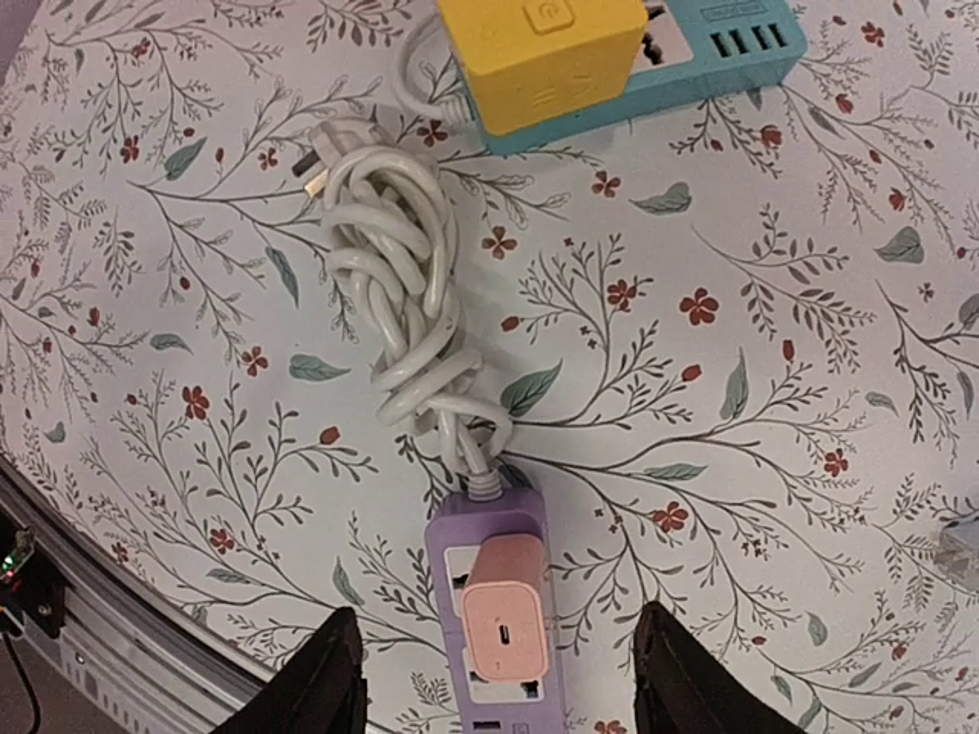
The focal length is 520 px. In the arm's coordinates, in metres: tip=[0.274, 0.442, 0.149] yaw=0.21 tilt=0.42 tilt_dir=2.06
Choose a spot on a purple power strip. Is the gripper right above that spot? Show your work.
Purple power strip: pixel (464, 523)
Spot straight below the gripper: (533, 473)
Gap right in the picture ≈ -0.026 m
Gap up in the picture ≈ -0.013 m
Picture right, in the arm's axes = (cos(yaw), sin(yaw)) = (cos(0.21), sin(0.21)) = (0.978, 0.208)
Picture up, in the arm's axes = (-sin(yaw), cos(yaw)) = (-0.208, 0.978)
Move = gap right × picture right + gap up × picture up = -0.026 × (0.978, 0.208) + (-0.013) × (-0.208, 0.978) = (-0.023, -0.018) m
New position = tip + move = (0.274, 0.442) + (-0.023, -0.018) = (0.251, 0.424) m
Distance to move = √((-0.023)² + (-0.018)²) = 0.029 m
Lined up (within 0.02 m)? 0.029 ≥ 0.02, so no
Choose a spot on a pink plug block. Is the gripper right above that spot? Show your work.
Pink plug block: pixel (505, 627)
Spot straight below the gripper: (533, 473)
Gap right in the picture ≈ -0.006 m
Gap up in the picture ≈ -0.037 m
Picture right, in the arm's axes = (cos(yaw), sin(yaw)) = (cos(0.21), sin(0.21)) = (0.978, 0.208)
Picture up, in the arm's axes = (-sin(yaw), cos(yaw)) = (-0.208, 0.978)
Move = gap right × picture right + gap up × picture up = -0.006 × (0.978, 0.208) + (-0.037) × (-0.208, 0.978) = (0.002, -0.037) m
New position = tip + move = (0.274, 0.442) + (0.002, -0.037) = (0.276, 0.405) m
Distance to move = √(0.002² + (-0.037)²) = 0.037 m
Lined up (within 0.02 m)? 0.037 ≥ 0.02, so no
